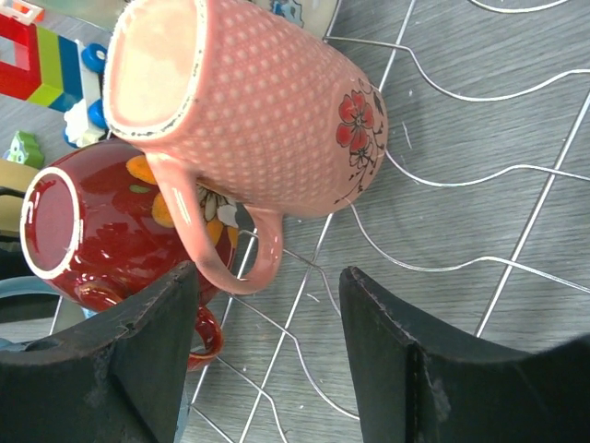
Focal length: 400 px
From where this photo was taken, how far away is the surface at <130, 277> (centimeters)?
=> 18.8 centimeters
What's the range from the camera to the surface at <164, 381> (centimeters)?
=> 10.4 centimeters
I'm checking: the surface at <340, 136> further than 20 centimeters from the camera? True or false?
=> False
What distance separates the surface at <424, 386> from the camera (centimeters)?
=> 6.7 centimeters
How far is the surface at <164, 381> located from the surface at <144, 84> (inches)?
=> 3.6 inches
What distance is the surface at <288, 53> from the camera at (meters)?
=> 0.133 meters
